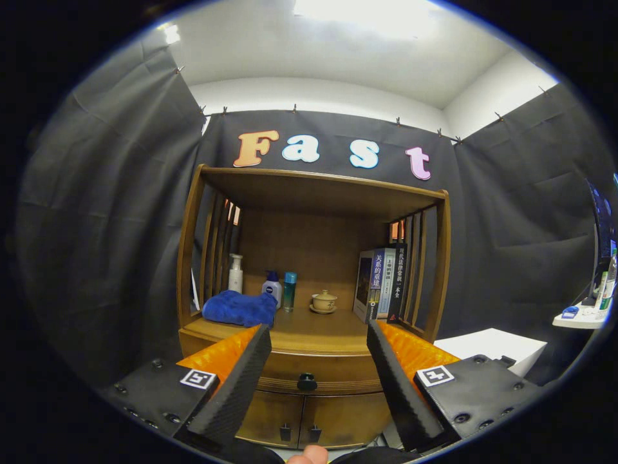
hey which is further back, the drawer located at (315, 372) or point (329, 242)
Point (329, 242).

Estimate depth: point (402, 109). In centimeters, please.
174.5 cm.

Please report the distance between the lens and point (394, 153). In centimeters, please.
136.4 cm.

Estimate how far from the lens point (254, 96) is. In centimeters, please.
164.0 cm.

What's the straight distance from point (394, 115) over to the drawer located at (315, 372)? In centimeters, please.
234.3 cm.

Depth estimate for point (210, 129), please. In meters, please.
1.340 m.

